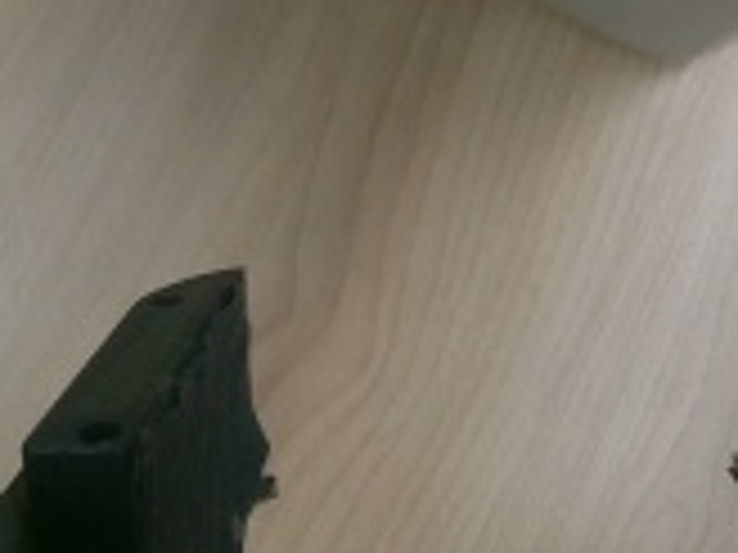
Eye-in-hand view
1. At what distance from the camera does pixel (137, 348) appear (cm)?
9.1 cm.
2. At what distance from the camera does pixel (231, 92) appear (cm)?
26.8 cm.
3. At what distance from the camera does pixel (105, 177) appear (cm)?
26.9 cm.
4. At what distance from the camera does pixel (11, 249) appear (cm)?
26.9 cm.
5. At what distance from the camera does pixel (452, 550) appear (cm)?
26.4 cm.
